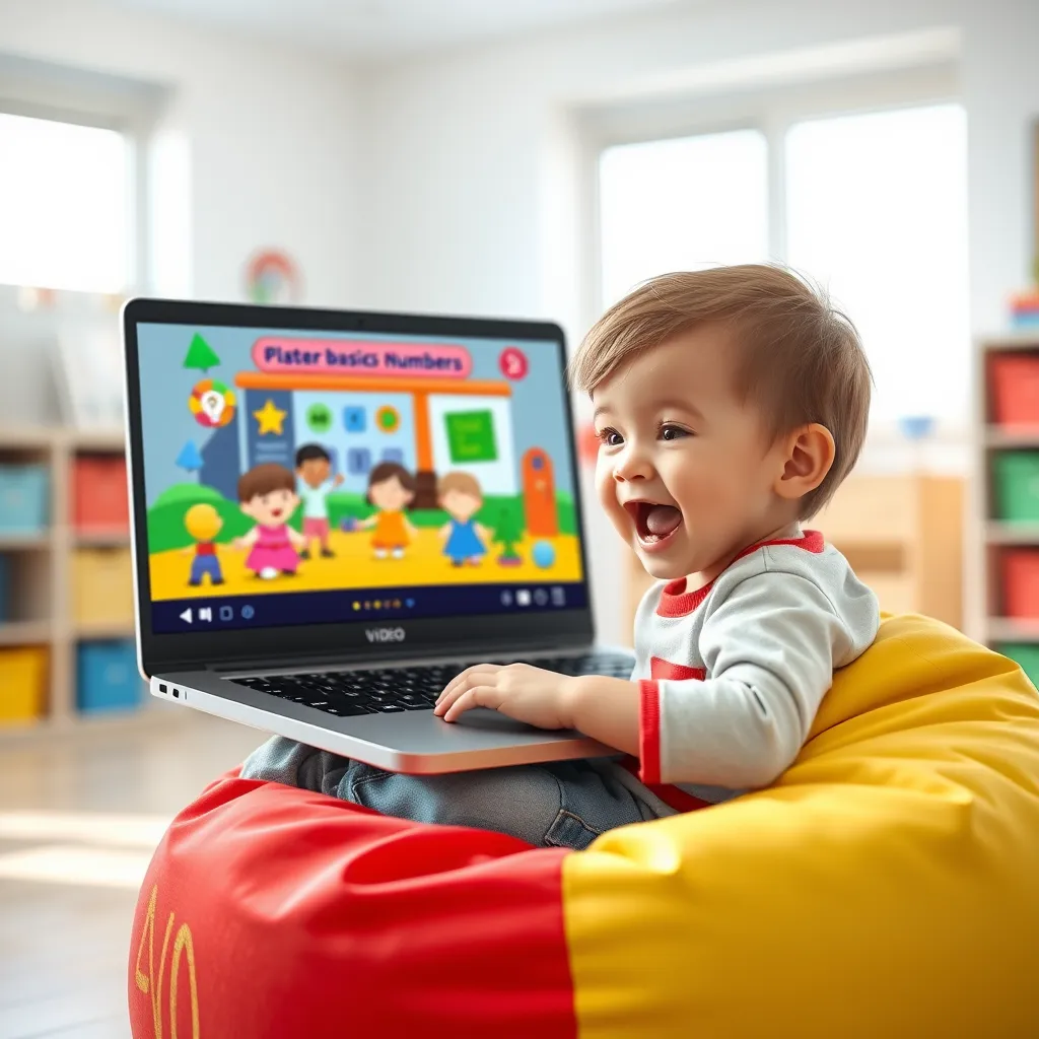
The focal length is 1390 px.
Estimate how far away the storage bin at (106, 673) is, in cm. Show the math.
Edge pixels: (110, 640), (110, 713)
True size: about 25.1 cm
Size in pixels = 713 - 640 = 73 px
Distance from the camera = focal length * true size / size in pixels = 1390 * 25.1 / 73 = 477.9 cm
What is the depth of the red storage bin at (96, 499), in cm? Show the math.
Edge pixels: (99, 454), (99, 535)
True size: about 28.1 cm
Size in pixels = 535 - 454 = 81 px
Distance from the camera = focal length * true size / size in pixels = 1390 * 28.1 / 81 = 482.2 cm
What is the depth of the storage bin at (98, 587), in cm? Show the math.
Edge pixels: (103, 548), (103, 627)
True size: about 27.1 cm
Size in pixels = 627 - 548 = 79 px
Distance from the camera = focal length * true size / size in pixels = 1390 * 27.1 / 79 = 476.8 cm
